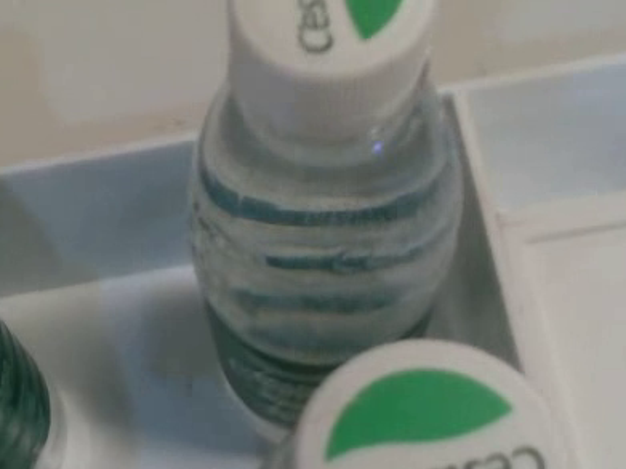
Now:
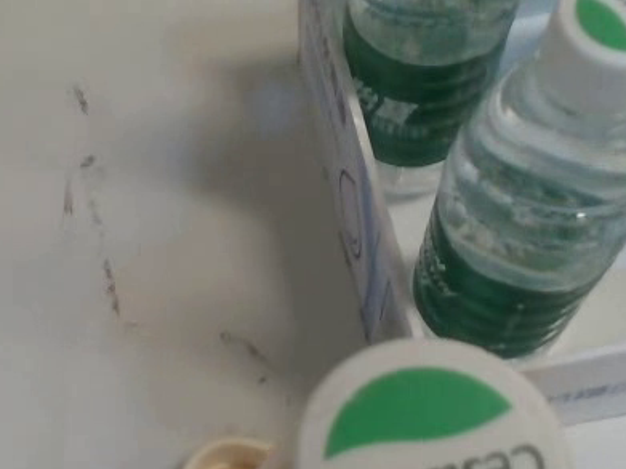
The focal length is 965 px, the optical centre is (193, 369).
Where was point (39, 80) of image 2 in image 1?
out of view
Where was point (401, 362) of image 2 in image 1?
moved
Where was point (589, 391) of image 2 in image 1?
out of view
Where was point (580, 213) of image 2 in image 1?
out of view
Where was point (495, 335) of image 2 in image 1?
out of view
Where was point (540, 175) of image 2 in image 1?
out of view
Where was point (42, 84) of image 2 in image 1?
out of view
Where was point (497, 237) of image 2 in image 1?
out of view
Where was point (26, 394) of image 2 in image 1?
out of view
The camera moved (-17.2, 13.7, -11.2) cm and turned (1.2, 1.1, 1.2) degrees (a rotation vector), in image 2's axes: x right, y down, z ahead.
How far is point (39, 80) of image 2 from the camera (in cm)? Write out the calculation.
In image 1: out of view, so can't triangulate
Depth by eye ≈ 47.2 cm
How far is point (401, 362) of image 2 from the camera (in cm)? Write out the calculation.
In image 1: it moved, so can't triangulate
Depth by eye ≈ 13.6 cm
